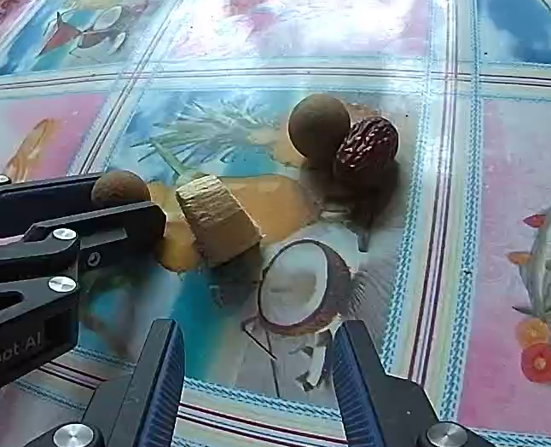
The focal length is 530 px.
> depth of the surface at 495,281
approx. 15.0 cm
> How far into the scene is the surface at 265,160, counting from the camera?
approx. 20.0 cm
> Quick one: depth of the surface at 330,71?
approx. 21.7 cm
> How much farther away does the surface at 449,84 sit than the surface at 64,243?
approx. 6.2 cm
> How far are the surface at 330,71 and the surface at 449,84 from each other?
approx. 5.1 cm
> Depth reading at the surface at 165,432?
approx. 9.4 cm
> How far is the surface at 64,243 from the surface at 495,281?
approx. 12.6 cm
